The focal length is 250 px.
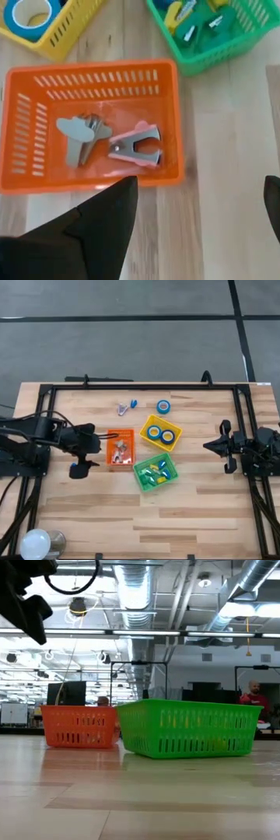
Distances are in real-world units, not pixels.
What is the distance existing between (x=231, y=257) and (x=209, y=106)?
0.16 metres

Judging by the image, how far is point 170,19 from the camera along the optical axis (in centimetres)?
28.3

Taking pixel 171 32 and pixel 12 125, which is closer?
pixel 12 125

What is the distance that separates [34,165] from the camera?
261 millimetres

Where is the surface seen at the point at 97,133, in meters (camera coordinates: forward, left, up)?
(0.271, 0.042, 0.006)

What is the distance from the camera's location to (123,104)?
11.10 inches

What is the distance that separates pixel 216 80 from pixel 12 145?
0.21 meters

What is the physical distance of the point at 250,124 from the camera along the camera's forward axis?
261 mm

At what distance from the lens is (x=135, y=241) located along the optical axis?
249mm

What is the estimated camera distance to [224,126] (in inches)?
10.41

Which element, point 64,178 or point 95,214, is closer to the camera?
point 95,214

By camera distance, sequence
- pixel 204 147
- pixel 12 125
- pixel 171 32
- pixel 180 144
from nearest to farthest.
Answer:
pixel 180 144 < pixel 12 125 < pixel 204 147 < pixel 171 32

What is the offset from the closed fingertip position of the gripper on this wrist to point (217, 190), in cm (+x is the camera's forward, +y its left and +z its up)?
(14.3, -5.3, -3.2)

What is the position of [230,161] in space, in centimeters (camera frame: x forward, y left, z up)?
(25.5, -9.6, -2.3)

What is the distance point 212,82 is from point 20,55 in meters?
0.23

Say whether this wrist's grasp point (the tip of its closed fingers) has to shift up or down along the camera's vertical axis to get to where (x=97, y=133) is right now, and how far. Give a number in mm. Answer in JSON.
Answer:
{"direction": "up", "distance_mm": 27}

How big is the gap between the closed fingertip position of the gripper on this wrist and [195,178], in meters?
0.15

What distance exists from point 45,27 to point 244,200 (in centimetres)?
27.8

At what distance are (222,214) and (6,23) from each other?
0.30m

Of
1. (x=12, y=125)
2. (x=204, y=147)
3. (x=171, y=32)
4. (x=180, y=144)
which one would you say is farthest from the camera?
(x=171, y=32)

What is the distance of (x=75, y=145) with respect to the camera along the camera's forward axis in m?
0.25

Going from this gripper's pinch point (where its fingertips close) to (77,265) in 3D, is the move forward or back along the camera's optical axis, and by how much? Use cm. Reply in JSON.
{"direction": "back", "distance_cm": 4.8}

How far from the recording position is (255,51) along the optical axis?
281mm

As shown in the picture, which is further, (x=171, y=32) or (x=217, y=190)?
(x=171, y=32)

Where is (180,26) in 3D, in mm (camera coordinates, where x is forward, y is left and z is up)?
(282, -47, 128)

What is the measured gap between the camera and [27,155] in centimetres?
25.4

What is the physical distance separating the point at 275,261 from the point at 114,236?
0.724ft
